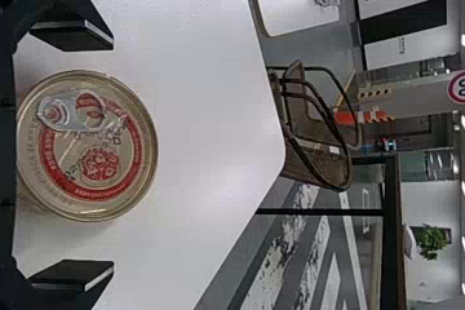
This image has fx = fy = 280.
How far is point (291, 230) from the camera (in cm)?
246.4
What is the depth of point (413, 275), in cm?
848.4
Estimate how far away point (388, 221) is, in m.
0.940
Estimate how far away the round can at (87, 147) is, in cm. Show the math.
True span ~ 7.4 cm
Opposite edges: (87, 71), (87, 220)
Apparent span = 220 - 71 = 149 px
Distance = focal length * true span / apparent span = 280 * 7.4 / 149 = 13.9 cm
